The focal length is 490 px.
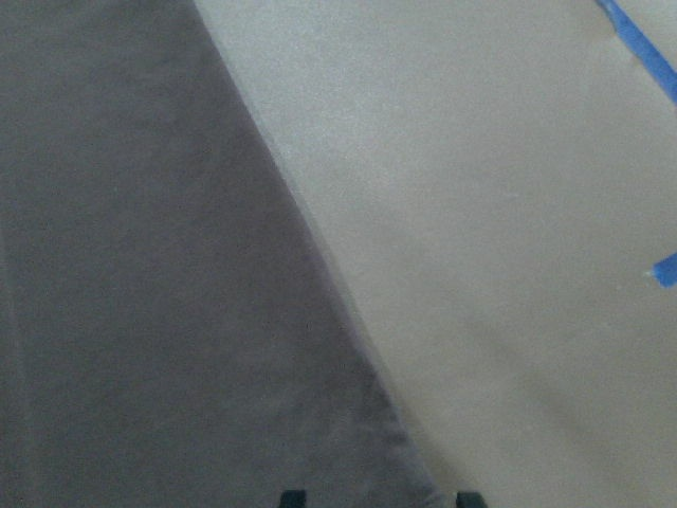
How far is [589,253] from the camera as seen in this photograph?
7.76 inches

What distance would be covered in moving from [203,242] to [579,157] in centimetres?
16.5

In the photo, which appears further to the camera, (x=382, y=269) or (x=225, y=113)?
(x=225, y=113)

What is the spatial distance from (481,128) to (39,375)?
0.213 m

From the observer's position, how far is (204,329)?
7.83 inches

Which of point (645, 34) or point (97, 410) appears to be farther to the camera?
point (645, 34)

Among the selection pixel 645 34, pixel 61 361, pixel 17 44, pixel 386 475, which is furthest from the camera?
pixel 17 44

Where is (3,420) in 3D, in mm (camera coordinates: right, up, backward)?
(-134, -67, -194)

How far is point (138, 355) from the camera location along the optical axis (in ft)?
0.650

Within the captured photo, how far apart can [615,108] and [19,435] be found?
283mm

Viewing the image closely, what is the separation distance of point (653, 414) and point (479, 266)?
3.22 inches

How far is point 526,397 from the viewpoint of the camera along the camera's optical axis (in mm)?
183

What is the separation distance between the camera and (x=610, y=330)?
188mm

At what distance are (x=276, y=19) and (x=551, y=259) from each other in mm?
171

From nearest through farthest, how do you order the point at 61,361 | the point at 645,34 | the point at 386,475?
1. the point at 386,475
2. the point at 61,361
3. the point at 645,34

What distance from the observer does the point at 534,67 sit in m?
0.223

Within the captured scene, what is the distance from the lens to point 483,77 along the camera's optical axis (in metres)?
0.223

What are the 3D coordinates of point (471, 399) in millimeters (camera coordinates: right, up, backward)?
(50, -56, -185)

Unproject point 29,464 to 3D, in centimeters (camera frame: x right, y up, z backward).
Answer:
(-12.1, -8.2, -18.9)

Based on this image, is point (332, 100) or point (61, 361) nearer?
point (61, 361)

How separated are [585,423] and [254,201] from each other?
157 mm

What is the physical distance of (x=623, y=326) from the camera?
0.617 feet

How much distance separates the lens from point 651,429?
17.7cm
